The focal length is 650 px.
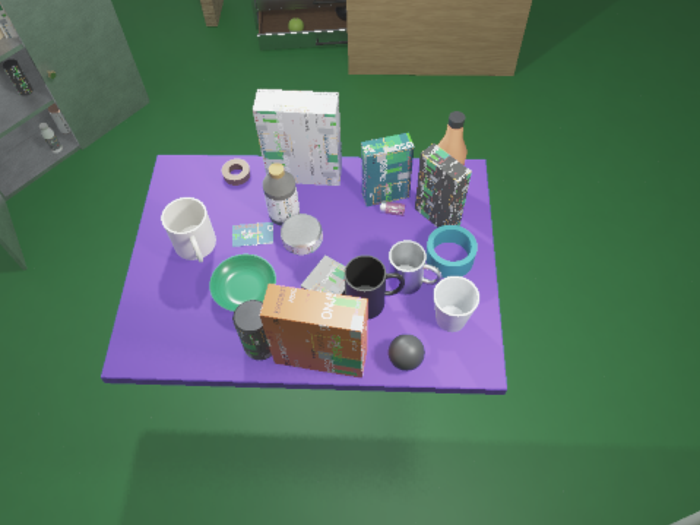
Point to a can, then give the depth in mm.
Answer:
[252, 329], 1104 mm

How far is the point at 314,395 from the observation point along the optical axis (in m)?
2.041

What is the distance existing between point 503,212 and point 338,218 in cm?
118.5

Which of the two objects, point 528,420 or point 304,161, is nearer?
point 304,161

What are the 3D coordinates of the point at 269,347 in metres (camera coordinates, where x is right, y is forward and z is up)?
(-0.142, 1.138, -0.149)

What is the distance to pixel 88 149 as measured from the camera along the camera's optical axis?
2.603m

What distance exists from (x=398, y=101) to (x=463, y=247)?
152.5 cm

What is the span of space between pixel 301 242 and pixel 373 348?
0.859 feet

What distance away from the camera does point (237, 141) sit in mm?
2609

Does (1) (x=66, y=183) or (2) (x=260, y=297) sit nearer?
(2) (x=260, y=297)

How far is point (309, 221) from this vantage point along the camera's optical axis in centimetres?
132.6

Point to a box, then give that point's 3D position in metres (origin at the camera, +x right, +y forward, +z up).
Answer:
(386, 168), at (0.073, 1.293, 0.187)

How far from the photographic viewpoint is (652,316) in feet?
7.079

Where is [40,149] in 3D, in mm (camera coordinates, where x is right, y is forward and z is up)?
(-1240, 2585, 450)

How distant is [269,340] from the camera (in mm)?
1111

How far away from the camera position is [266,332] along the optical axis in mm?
1087

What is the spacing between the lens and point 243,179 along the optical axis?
1.415 metres

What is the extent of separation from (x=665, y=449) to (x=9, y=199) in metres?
2.445

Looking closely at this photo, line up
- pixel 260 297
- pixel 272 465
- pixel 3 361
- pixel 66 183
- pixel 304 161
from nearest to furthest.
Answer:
1. pixel 260 297
2. pixel 304 161
3. pixel 272 465
4. pixel 3 361
5. pixel 66 183
